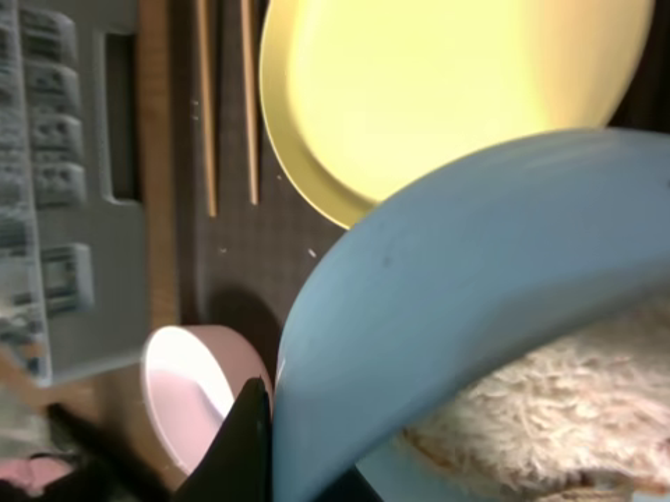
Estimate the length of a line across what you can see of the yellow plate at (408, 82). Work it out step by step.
Real size ≈ 17.4 cm
Opposite edges: (264, 113), (610, 113)
Size in the image = 610 - 264 = 346 px
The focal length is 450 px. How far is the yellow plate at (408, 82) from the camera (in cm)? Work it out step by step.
Depth = focal length × real size / size in the image = 450 × 17.4 / 346 = 22.6 cm
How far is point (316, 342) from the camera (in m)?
0.071
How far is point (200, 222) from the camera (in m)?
0.369
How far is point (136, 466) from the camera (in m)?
0.524
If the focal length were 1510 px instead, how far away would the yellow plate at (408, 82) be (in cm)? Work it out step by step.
Depth = focal length × real size / size in the image = 1510 × 17.4 / 346 = 75.9 cm
